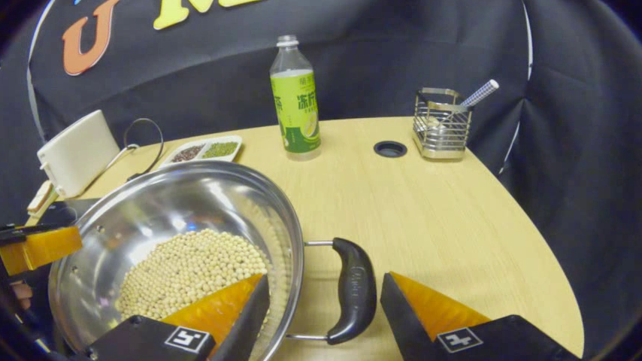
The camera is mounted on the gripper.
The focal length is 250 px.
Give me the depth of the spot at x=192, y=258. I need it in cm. about 21.0 centimetres
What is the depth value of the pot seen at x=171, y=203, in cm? about 24.5 centimetres
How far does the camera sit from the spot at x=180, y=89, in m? about 0.540 metres
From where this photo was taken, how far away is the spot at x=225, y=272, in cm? about 19.5 centimetres
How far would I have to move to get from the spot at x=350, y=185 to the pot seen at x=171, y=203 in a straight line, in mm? about 228 millimetres
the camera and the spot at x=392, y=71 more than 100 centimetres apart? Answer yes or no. no
